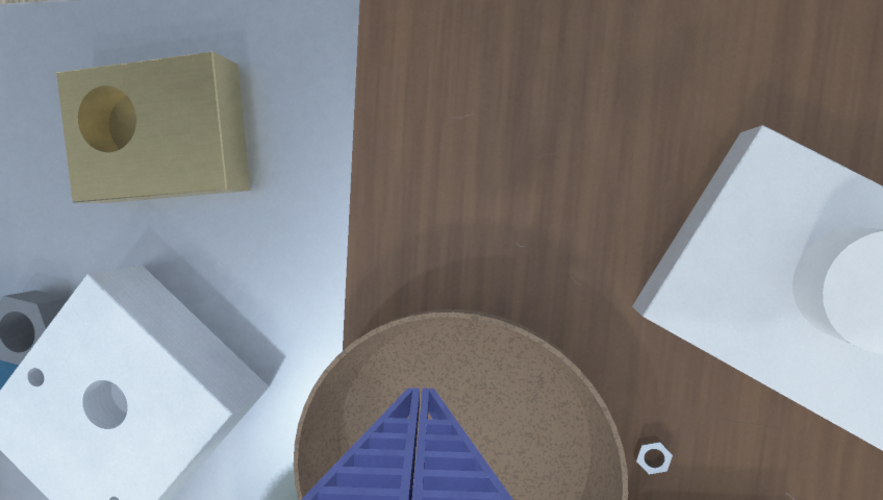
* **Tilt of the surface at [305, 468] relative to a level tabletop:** 84°
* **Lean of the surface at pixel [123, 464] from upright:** 90°
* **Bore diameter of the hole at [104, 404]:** 2.2 cm
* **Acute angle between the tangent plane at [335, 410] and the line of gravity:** 26°
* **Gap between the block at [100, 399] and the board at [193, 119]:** 3.2 cm
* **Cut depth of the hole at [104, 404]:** 1.6 cm
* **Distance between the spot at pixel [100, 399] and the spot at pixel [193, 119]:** 13.5 cm
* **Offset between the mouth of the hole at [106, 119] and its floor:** 1.8 cm
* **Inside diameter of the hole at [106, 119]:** 2.9 cm
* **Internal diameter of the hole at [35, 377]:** 0.9 cm
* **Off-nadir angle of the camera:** 10°
